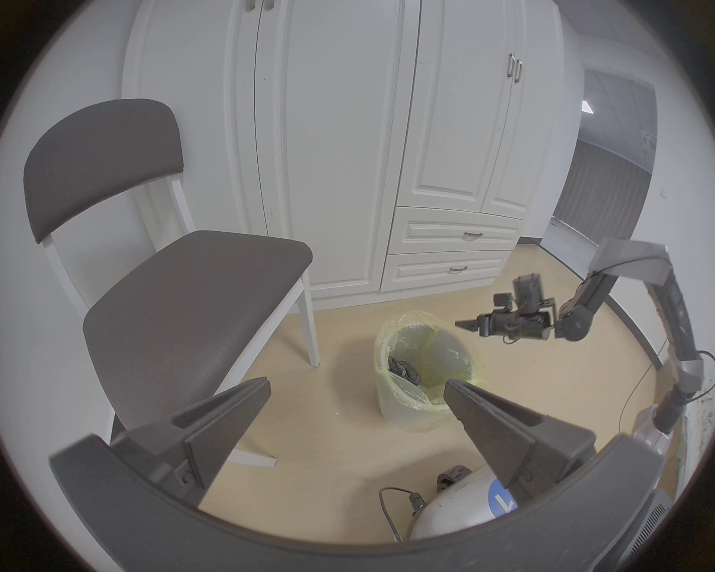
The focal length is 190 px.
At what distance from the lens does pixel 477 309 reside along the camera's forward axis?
0.89 meters

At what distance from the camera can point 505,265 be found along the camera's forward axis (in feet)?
4.32

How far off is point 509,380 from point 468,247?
588 millimetres

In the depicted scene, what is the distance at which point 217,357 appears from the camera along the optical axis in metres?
0.17

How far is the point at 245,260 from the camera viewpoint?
0.31 metres

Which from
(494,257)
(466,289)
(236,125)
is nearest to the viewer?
(236,125)

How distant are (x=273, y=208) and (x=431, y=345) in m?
0.58

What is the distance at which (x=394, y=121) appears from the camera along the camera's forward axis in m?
0.42

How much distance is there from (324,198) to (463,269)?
72.8cm

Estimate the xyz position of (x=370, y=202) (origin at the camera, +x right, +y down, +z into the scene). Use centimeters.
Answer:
(4.1, -25.9, 56.1)

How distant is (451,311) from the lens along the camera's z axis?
87.7cm

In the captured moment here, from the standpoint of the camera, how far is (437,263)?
2.643 ft

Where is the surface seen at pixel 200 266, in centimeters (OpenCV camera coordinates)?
(-27.9, -3.7, 28.5)

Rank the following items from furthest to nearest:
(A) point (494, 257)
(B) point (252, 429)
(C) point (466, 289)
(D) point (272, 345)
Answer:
(C) point (466, 289), (A) point (494, 257), (D) point (272, 345), (B) point (252, 429)

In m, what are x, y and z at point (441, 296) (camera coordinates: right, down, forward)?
(0.437, 0.050, 0.956)

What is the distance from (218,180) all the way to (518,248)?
7.906 ft

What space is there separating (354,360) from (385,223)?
48.4cm

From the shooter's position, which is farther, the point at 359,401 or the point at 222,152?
the point at 359,401

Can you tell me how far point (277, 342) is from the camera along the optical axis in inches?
26.75

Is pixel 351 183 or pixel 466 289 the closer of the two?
pixel 351 183

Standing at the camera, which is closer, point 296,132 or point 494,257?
point 296,132

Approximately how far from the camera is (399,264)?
0.75 meters

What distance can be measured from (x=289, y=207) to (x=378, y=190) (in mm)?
268
